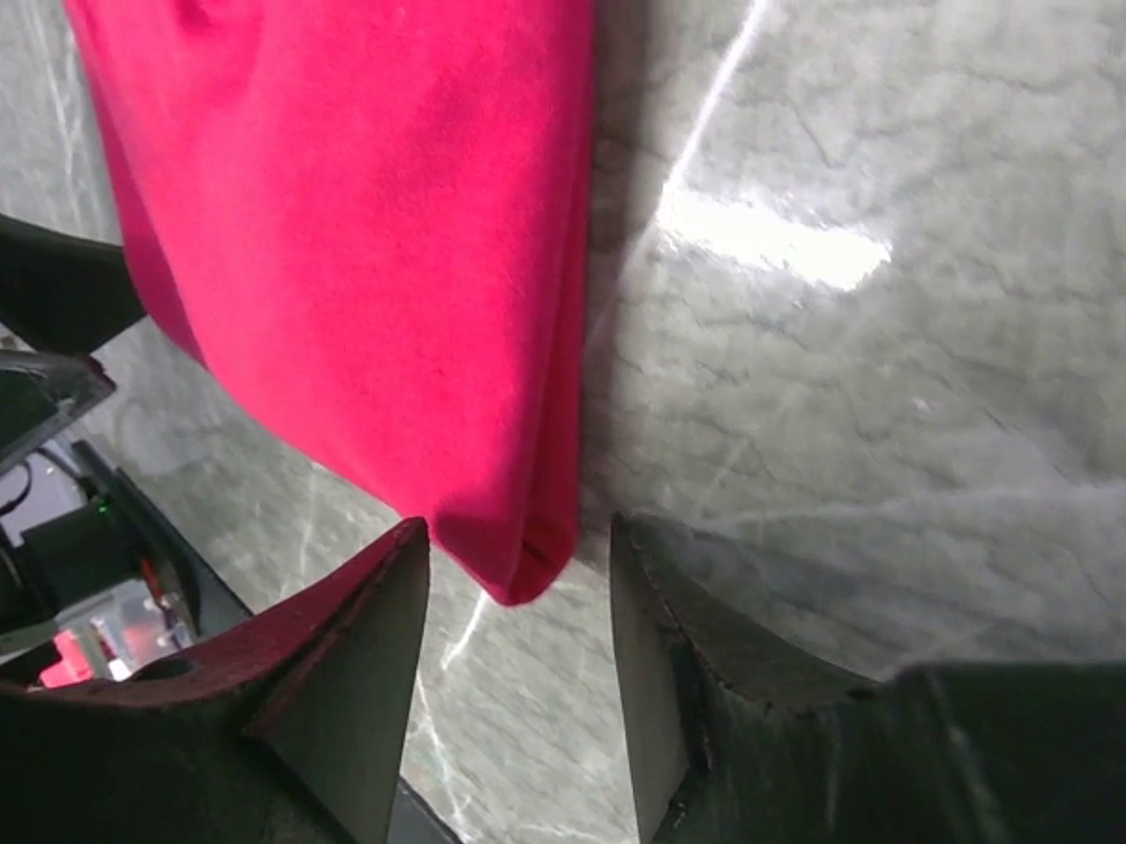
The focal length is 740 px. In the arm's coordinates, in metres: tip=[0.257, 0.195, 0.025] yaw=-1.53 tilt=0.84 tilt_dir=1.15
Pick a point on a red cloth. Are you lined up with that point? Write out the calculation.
Red cloth: at (348, 176)
Spot straight below the gripper: (517, 535)
Offset right in the image ≈ -0.033 m
Offset up in the image ≈ 0.066 m
Image right, in the arm's axes = (cos(yaw), sin(yaw)) = (cos(-1.53), sin(-1.53)) = (0.041, -0.999)
Image up, in the arm's axes = (-sin(yaw), cos(yaw)) = (0.999, 0.041)
Move = offset right × image right + offset up × image up = -0.033 × (0.041, -0.999) + 0.066 × (0.999, 0.041) = (0.065, 0.036) m
New position = tip + move = (0.257, 0.195) + (0.065, 0.036) = (0.322, 0.231) m
Length of the move = √(0.065² + 0.036²) = 0.074 m
Lined up (within 0.02 m)? 0.074 ≥ 0.02, so no
